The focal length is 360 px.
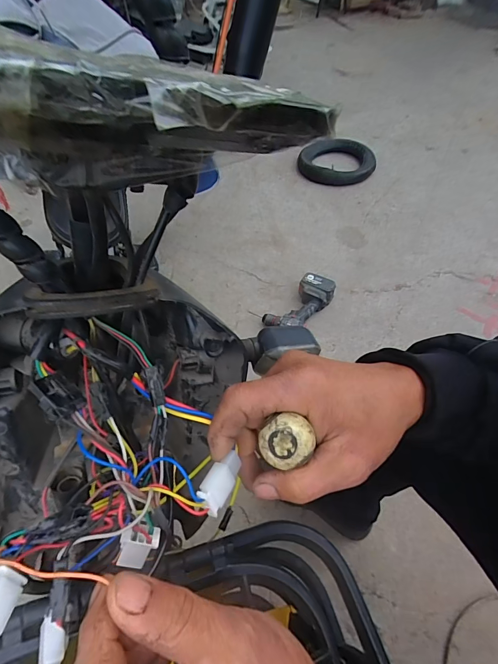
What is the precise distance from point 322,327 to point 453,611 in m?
0.713

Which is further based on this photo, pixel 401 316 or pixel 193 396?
pixel 401 316

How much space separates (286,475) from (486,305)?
1.223 m

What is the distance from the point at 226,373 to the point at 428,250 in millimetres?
1304

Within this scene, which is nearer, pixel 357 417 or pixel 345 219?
pixel 357 417

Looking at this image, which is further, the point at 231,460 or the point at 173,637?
the point at 231,460

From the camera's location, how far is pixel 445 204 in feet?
4.904

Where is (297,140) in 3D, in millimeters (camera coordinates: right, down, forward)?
(340, -1348, 2508)

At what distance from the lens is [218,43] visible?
7.319ft

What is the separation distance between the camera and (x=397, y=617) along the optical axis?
0.678 m

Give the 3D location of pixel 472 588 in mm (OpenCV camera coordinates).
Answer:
(440, 507, 705)

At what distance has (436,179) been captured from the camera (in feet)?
5.327

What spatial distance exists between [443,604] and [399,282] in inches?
35.29

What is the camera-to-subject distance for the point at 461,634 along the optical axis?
66.1 centimetres

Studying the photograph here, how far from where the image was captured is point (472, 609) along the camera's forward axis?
68.4 cm

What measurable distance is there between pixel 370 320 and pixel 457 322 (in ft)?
0.916

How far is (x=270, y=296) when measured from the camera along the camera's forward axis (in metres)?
1.220

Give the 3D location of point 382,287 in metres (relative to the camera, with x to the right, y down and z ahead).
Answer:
(0.456, -0.153, 1.222)

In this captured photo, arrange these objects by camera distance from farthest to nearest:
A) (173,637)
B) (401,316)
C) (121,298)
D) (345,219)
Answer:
(345,219), (401,316), (121,298), (173,637)

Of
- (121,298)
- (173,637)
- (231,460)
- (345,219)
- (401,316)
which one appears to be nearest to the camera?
(173,637)

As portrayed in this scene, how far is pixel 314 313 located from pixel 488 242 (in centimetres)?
77.7

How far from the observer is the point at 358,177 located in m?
1.616

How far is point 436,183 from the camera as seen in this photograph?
160.3 centimetres
